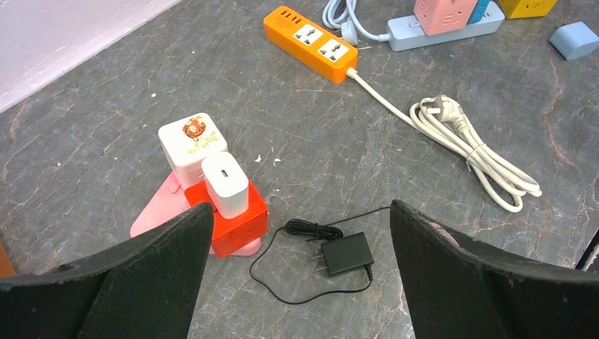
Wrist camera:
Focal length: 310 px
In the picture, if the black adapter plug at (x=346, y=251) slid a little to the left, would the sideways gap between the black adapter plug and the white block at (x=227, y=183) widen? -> no
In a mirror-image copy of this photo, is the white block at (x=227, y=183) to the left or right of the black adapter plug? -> right
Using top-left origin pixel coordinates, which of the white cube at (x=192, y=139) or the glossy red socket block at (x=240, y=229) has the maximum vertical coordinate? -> the glossy red socket block
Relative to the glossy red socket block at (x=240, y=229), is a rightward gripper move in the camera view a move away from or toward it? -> away from
